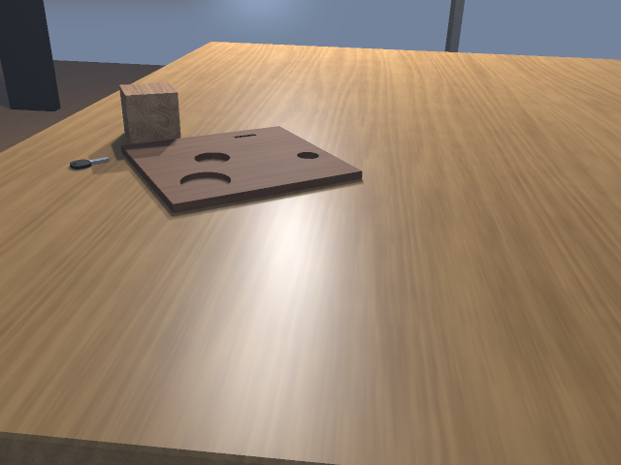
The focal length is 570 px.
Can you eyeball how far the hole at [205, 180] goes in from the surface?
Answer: 0.5 centimeters
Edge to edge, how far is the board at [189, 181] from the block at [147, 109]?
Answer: 1.4 centimeters
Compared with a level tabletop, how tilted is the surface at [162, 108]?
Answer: 90°
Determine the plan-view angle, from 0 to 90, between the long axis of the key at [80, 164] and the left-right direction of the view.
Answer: 41°
